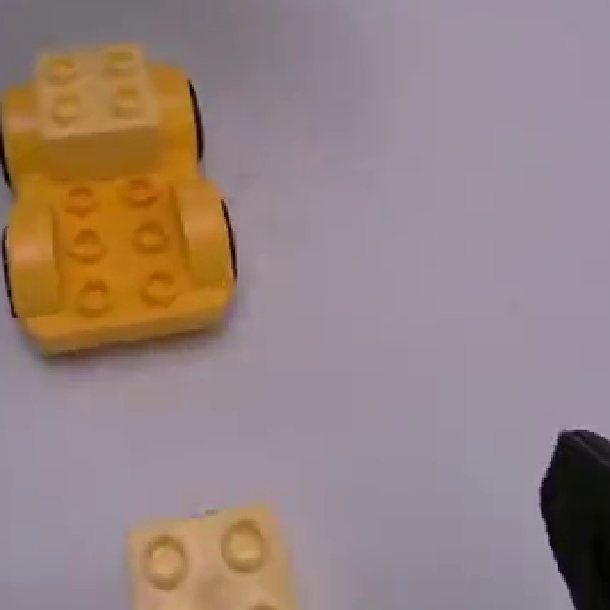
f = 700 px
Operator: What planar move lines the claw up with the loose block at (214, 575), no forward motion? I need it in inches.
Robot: left by 0.0 in / down by 2.0 in
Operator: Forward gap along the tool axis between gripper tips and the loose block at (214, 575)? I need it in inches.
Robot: 0.9 in
